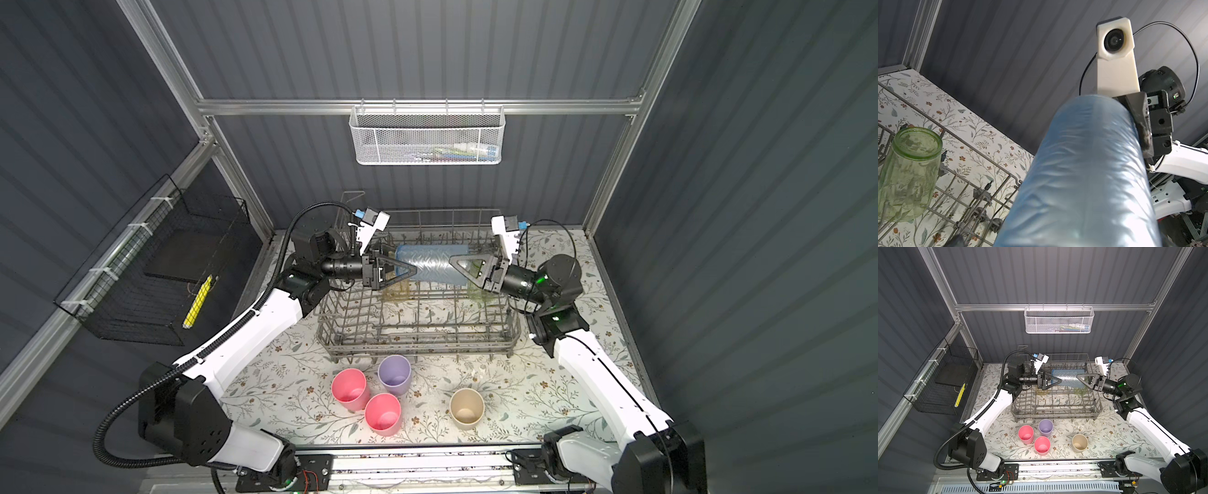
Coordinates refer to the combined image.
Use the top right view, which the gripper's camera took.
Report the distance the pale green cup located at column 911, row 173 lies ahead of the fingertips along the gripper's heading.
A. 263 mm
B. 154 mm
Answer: B
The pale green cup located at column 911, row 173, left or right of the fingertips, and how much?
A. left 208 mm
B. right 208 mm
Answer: A
